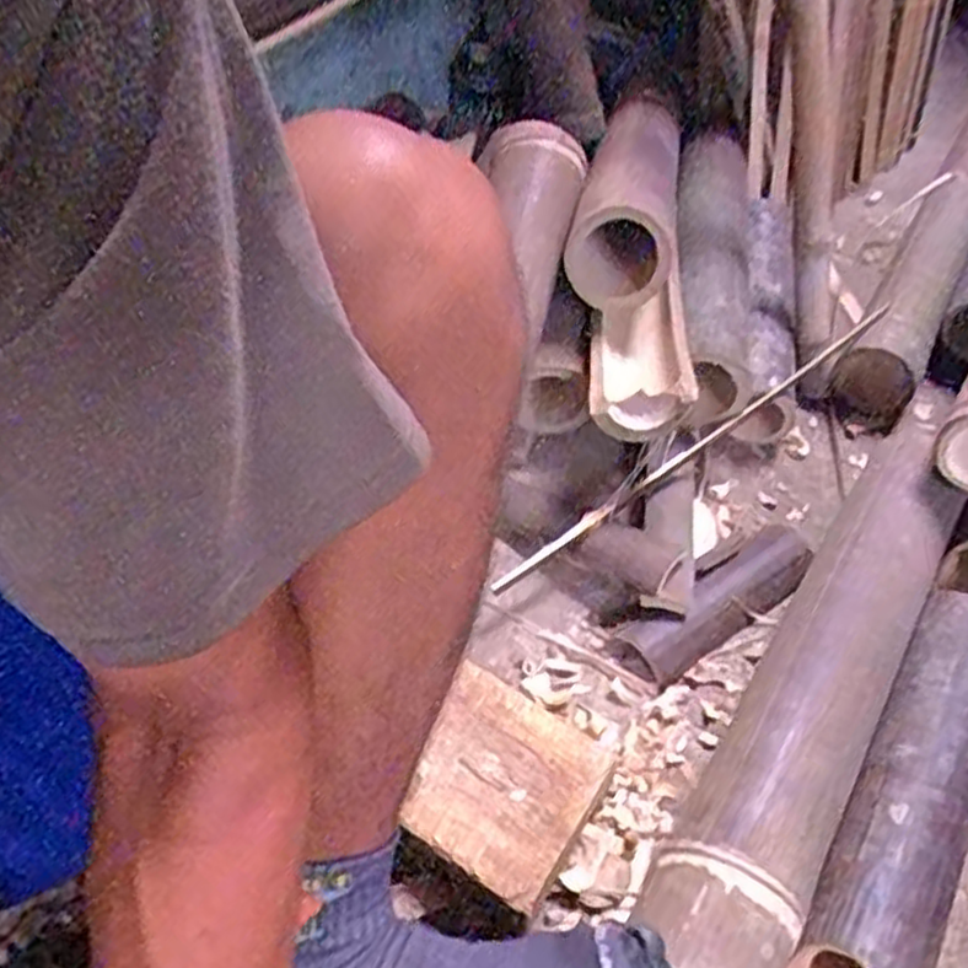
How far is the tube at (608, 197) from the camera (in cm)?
92.5
